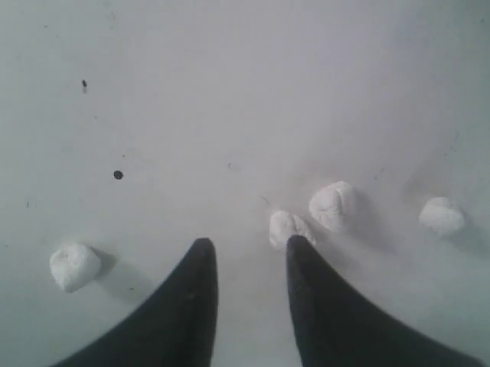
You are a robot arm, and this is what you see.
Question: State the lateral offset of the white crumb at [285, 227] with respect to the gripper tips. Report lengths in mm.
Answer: Right: 19 millimetres.

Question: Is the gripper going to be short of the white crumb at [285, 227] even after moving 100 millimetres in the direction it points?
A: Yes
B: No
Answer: B

